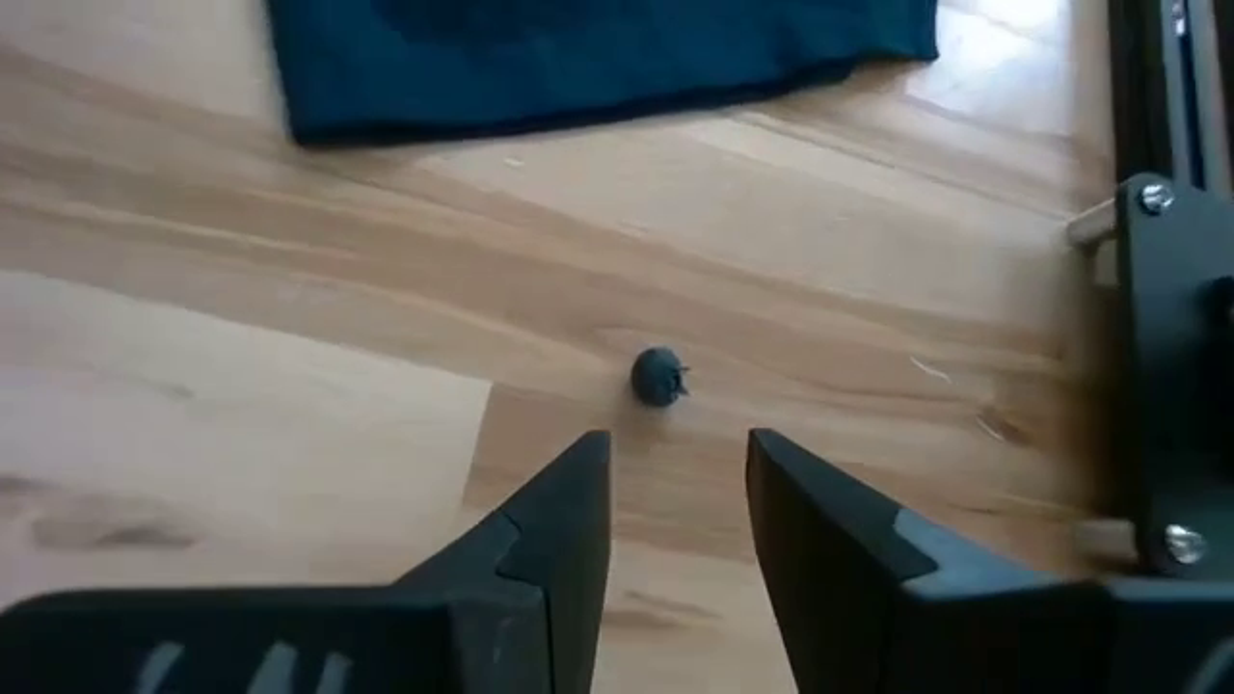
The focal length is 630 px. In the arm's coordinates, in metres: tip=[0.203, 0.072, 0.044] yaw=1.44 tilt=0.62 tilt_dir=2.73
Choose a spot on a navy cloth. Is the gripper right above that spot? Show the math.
Navy cloth: at (409, 70)
Going straight down, the gripper lands at: (626, 468)
Gap right in the picture ~ -0.063 m
Gap up in the picture ~ 0.109 m
Picture right, in the arm's axes = (cos(yaw), sin(yaw)) = (cos(1.44), sin(1.44)) = (0.130, 0.991)
Picture up, in the arm's axes = (-sin(yaw), cos(yaw)) = (-0.991, 0.130)
Move = gap right * picture right + gap up * picture up = -0.063 * (0.130, 0.991) + 0.109 * (-0.991, 0.130) = (-0.116, -0.048) m
New position = tip + move = (0.203, 0.072) + (-0.116, -0.048) = (0.087, 0.024) m
Distance to move = sqrt((-0.116)**2 + (-0.048)**2) = 0.126 m
Lined up (within 0.02 m)? 0.126 >= 0.02, so no
